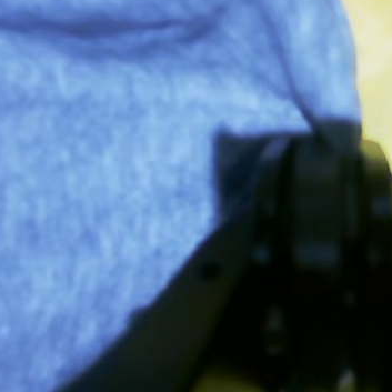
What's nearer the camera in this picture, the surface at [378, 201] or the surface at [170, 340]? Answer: The surface at [170, 340]
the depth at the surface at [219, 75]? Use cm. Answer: Around 13.1 cm
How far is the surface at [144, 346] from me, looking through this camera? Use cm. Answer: Around 7.4 cm
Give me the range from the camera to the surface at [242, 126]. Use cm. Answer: Around 13.0 cm
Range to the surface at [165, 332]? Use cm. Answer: Around 7.7 cm
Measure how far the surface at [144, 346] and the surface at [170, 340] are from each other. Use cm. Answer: Around 0.3 cm
